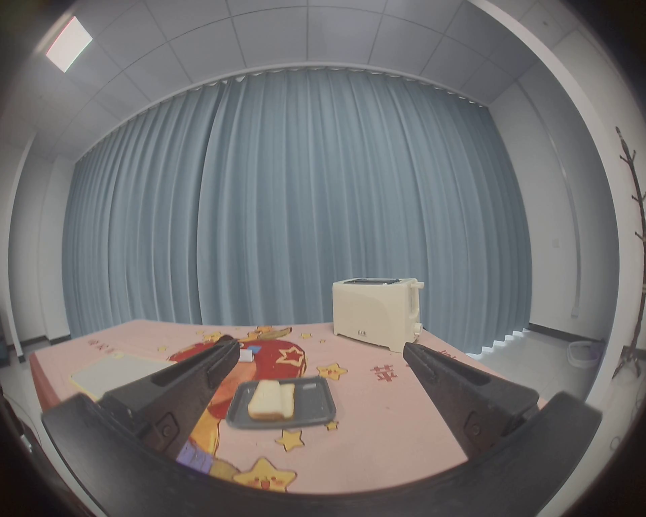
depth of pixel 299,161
1.108 metres.
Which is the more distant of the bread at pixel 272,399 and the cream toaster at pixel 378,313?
The cream toaster.
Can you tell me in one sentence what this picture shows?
A table with a pink patterned cloth holds a toaster and a dark grey tray of bread, with my gripper in the foreground.
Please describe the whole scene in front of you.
I am facing a table covered in a pink cloth with cartoon stars, with bread on a dark tray and a pale toaster further back. Behind the table, long blue-grey curtains hang across the room. The walls are pale, the ceiling is panelled with a lit square light, and a branching dark stand is at the right edge.
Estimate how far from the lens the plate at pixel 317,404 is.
0.220 metres.
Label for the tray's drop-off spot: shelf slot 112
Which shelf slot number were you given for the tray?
The tray goes to shelf slot 112.
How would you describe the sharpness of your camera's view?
Slightly soft and hazy.
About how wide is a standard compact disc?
A standard compact disc is about 12 centimetres across.
